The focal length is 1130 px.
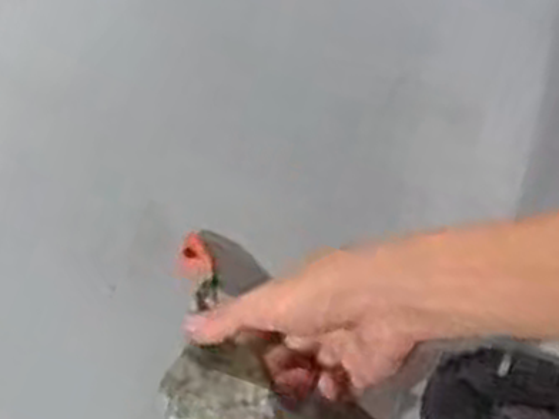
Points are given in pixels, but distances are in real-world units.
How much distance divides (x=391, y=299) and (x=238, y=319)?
9.8 centimetres

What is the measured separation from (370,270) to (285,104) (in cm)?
27.3

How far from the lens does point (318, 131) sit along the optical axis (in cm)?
80.7

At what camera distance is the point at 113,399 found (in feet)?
2.38

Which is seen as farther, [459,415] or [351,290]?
[459,415]

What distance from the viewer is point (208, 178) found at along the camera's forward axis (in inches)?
31.13

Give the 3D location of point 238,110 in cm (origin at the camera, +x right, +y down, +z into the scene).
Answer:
(-3.0, -7.4, 83.5)

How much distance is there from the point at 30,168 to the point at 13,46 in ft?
0.40

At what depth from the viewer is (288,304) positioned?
2.024ft

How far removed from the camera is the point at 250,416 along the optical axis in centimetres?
63.6

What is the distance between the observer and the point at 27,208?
78.7 centimetres

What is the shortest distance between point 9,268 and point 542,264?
0.40 meters

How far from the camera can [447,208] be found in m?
0.75

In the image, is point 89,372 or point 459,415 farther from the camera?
point 89,372

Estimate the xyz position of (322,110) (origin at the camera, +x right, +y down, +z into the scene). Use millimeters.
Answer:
(32, -73, 825)

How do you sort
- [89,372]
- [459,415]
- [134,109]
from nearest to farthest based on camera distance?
[459,415] → [89,372] → [134,109]

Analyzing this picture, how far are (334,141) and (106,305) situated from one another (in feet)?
0.64

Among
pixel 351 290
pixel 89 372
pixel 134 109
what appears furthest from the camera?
pixel 134 109

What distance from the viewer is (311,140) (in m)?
0.80

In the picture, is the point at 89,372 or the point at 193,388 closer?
the point at 193,388

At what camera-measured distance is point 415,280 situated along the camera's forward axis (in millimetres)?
568

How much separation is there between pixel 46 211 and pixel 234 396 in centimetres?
22.2

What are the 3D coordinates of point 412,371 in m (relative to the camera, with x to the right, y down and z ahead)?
(0.082, 0.100, 0.715)
